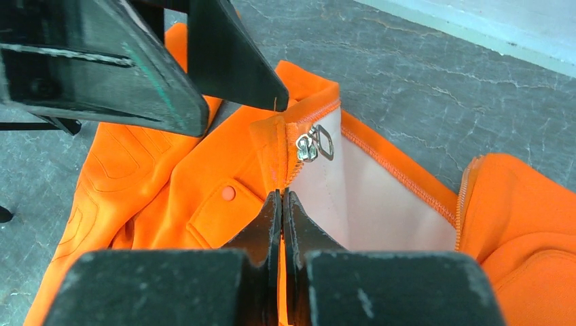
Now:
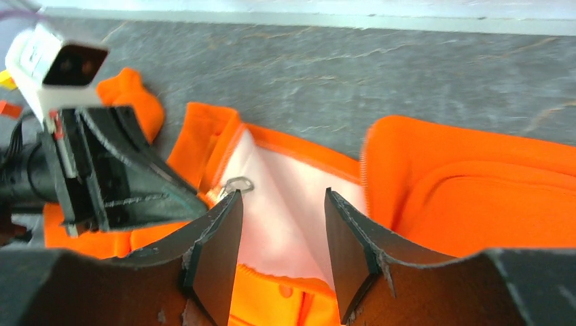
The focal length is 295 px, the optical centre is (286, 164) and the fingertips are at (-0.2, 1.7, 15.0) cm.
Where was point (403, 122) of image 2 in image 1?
[520, 167]
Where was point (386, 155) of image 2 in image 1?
[488, 194]
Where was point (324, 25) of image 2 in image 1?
[455, 35]
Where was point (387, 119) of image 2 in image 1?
[502, 157]
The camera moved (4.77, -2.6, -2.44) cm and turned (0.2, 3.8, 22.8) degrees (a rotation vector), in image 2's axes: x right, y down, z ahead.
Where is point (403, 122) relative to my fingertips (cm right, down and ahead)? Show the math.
Same point in image 1: (520, 167)
Lens distortion: small
Corrected for the turn = (520, 167) rotated by (-0.2, -3.8, -22.8) degrees = (474, 85)
Disparity in x = 474 − 403 = 71 px
Pixels from centre = 474 − 286 = 188 px
Depth = (focal length × move right − pixels from centre × move ahead) ÷ disparity = (295 × 4.77 − 188 × (-2.44)) ÷ 71 = (1407.15 − (-458.72)) ÷ 71 = 1865.87 ÷ 71 = 26.3 cm
Right of the camera = (x − centre x) × depth ÷ focal length = (403 − 286) × 26.3 ÷ 295 = 10.4 cm
Down from the camera = (y − centre y) × depth ÷ focal length = (122 − 164) × 26.3 ÷ 295 = -3.7 cm
Offset = (right, down, depth) − fingertips = (10.4, -3.7, 26.3) − (-0.2, 1.7, 15.0) = (10.6, -5.4, 11.3) cm
Between the fingers? no
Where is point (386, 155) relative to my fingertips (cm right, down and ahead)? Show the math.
Same point in image 1: (488, 194)
Lens distortion: small
Corrected for the turn = (488, 194) rotated by (-0.2, -3.8, -22.8) degrees = (457, 120)
Disparity in x = 457 − 386 = 71 px
Pixels from centre = 457 − 286 = 171 px
Depth = (focal length × move right − pixels from centre × move ahead) ÷ disparity = (295 × 4.77 − 171 × (-2.44)) ÷ 71 = (1407.15 − (-417.24)) ÷ 71 = 1824.39 ÷ 71 = 25.7 cm
Right of the camera = (x − centre x) × depth ÷ focal length = (386 − 286) × 25.7 ÷ 295 = 8.7 cm
Down from the camera = (y − centre y) × depth ÷ focal length = (155 − 164) × 25.7 ÷ 295 = -0.8 cm
Offset = (right, down, depth) − fingertips = (8.7, -0.8, 25.7) − (-0.2, 1.7, 15.0) = (8.9, -2.5, 10.7) cm
Between the fingers? no
